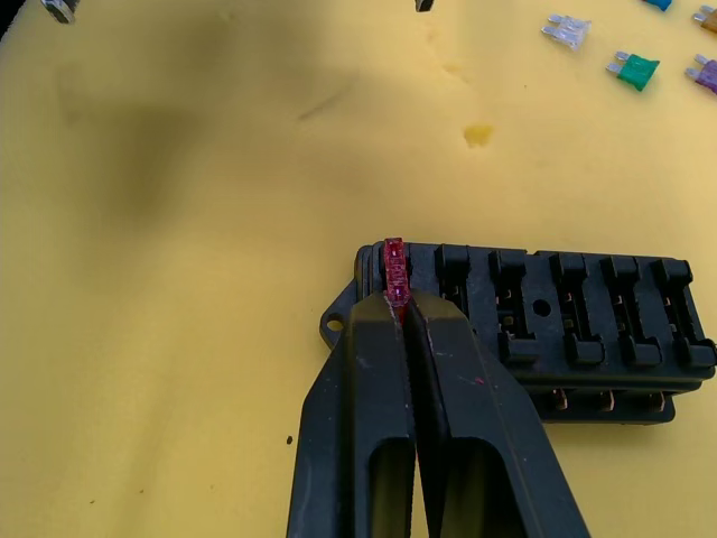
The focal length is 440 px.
<question>What's the camera's distance to the red fuse at [393, 267]? Report lengths in centimetres. Leave out the unit.</question>
<answer>10.8</answer>
<question>the depth at point [463, 39]? Report lengths in centimetres. Leave out the unit.</question>
<answer>18.4</answer>
<question>Depth to point [380, 300], please. Report lengths in centimetres. Leave out the unit.</question>
<answer>9.1</answer>
<question>From the camera, how far is point [640, 271]? Report lengths in centimetres. Leave out the unit.</question>
<answer>12.4</answer>
<question>How far is point [24, 47] to the red fuse at [393, 267]? Report lengths in centimetres. Leave out the unit.</question>
<answer>16.5</answer>
<question>What's the depth of point [173, 184] in this frame? Report lengths in centimetres. Leave out the unit.</question>
<answer>14.4</answer>
<question>Tell me if point [323, 148] is nearer to the camera than 24 centimetres. Yes or no?</question>
<answer>yes</answer>
<question>how far away is point [679, 251] from the camera in this shot
Report lengths in centimetres. Leave out the unit.</question>
<answer>15.3</answer>
